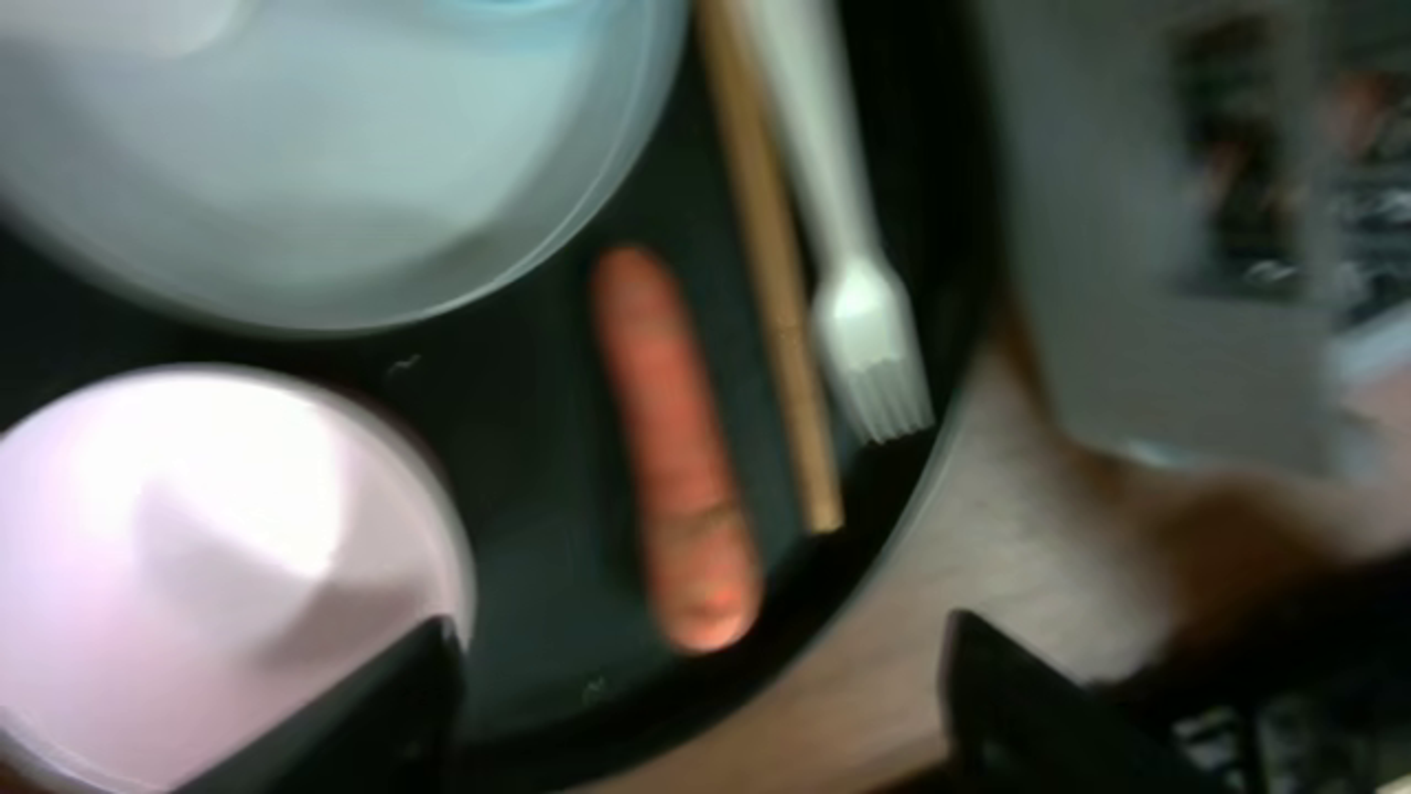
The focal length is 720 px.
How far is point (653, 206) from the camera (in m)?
0.22
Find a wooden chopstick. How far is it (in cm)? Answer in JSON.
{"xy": [761, 197], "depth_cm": 21.8}
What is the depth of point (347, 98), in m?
0.20
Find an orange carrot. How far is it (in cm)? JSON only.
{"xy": [697, 548], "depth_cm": 21.2}
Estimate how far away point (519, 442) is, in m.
0.23
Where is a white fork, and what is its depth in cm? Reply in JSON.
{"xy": [865, 329], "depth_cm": 23.0}
